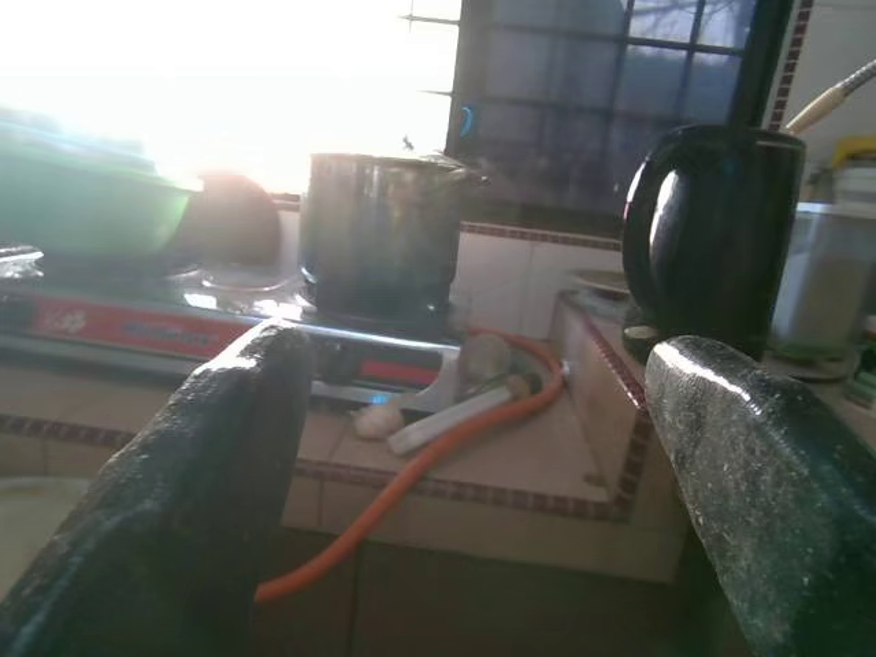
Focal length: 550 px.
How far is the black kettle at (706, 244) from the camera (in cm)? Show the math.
Physical size ≈ 16.8 cm
Endpoints: (624, 230), (783, 257)
Size in pixels = √((783 - 624)² + (257 - 230)²) = 161 px
Depth = focal length × physical size / size in pixels = 550 × 16.8 / 161 = 57.4 cm
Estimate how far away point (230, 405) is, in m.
0.07
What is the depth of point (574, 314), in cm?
83.4
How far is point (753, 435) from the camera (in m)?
0.07
